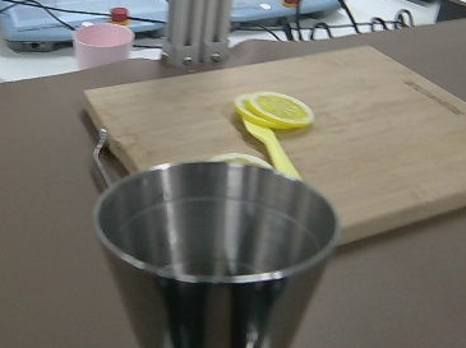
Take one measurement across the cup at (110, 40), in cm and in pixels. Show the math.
Physical span ≈ 7.7 cm
Opposite edges: (74, 49), (132, 36)
Span in pixels = √((132 - 74)² + (49 - 36)²) = 59 px
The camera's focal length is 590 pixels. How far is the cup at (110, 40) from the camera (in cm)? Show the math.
Distance = focal length · physical span / span in pixels = 590 · 7.7 / 59 = 77.0 cm
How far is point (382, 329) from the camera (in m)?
0.34
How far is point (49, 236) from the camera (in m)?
0.40
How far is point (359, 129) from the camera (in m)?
0.50
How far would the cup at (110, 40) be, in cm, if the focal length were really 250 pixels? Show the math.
Distance = focal length · physical span / span in pixels = 250 · 7.7 / 59 = 32.6 cm
